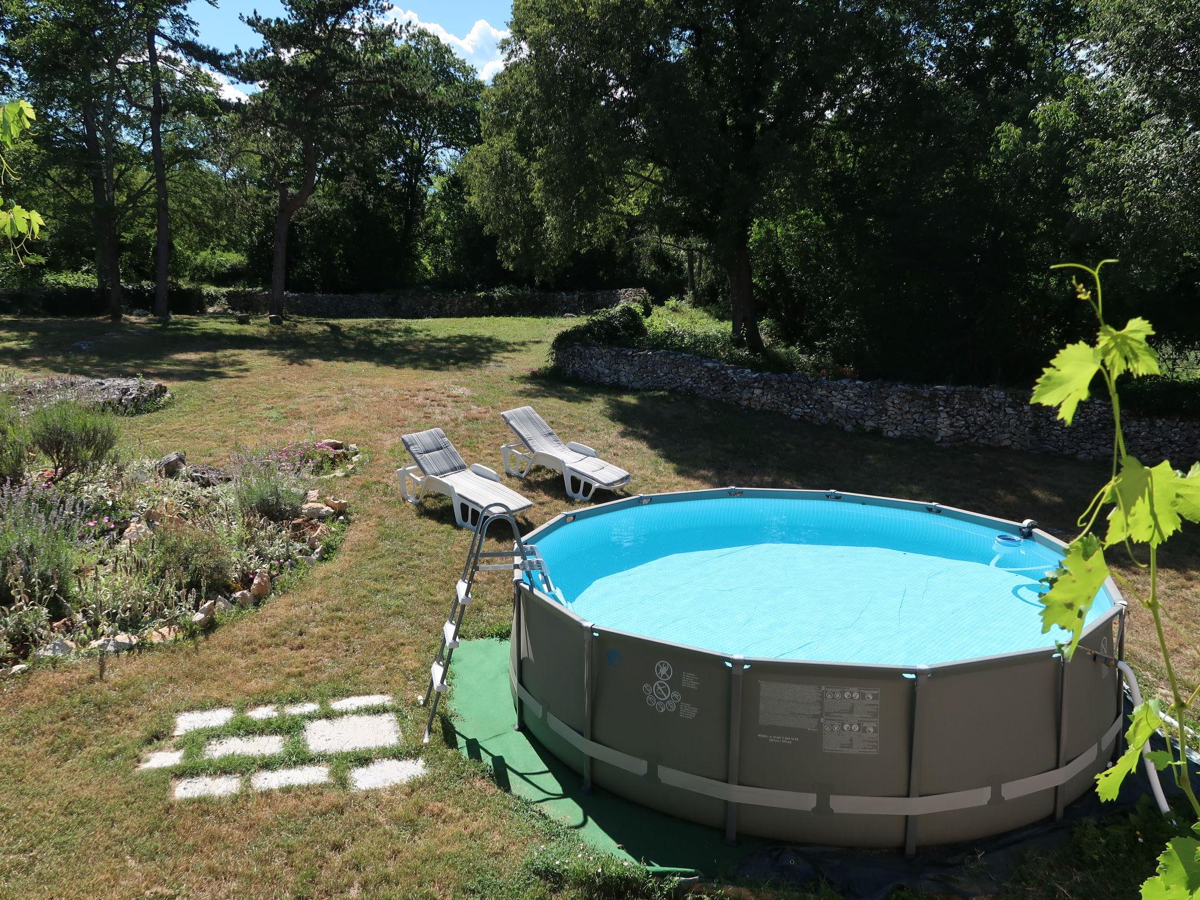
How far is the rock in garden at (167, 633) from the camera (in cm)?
650.4
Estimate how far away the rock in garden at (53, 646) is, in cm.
611.3
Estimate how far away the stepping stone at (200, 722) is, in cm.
555.5
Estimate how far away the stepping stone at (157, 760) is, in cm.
513.7
